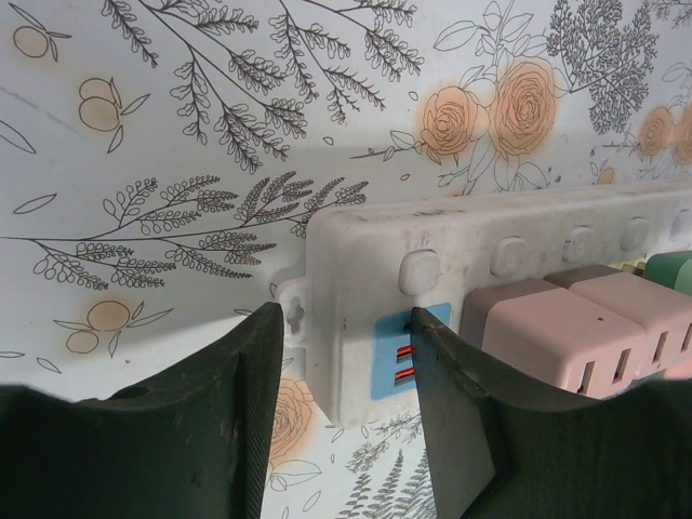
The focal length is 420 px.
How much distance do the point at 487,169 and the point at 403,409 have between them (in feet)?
0.352

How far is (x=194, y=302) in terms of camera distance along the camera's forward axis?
143mm

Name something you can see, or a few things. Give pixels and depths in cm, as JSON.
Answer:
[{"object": "strip", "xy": [519, 231], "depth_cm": 16.1}, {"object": "blue-labelled socket", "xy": [399, 357], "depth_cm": 15.4}]

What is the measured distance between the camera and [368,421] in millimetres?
158

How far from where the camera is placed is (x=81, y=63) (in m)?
0.109

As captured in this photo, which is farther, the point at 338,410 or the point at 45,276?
the point at 338,410

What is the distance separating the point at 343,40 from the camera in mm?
138

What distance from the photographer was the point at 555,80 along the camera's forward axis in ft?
0.610

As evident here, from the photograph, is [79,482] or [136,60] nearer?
[79,482]

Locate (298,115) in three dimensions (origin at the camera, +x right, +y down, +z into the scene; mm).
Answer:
(-14, -48, 139)

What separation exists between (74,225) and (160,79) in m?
0.048

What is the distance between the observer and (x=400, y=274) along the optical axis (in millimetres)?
140

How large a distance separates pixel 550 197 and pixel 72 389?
19.5 centimetres

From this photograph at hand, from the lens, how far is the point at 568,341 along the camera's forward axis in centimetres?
12.6

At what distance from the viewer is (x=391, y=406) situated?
0.161 meters

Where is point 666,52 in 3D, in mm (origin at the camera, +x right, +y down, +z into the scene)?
(166, -107, 215)

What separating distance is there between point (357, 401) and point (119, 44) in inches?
5.18

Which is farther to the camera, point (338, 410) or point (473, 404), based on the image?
point (338, 410)
